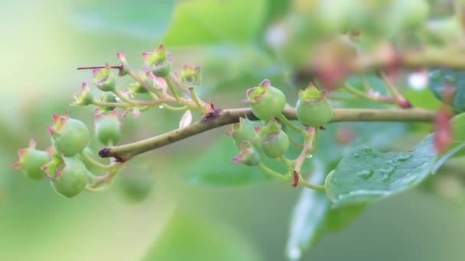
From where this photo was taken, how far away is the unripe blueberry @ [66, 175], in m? 0.215 metres
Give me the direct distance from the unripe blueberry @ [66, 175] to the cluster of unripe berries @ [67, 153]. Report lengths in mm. 5 millimetres
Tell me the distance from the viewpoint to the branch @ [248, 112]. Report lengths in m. 0.219 metres
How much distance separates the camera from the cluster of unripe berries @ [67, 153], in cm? 21.7 centimetres
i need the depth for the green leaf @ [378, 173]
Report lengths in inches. 8.3 inches
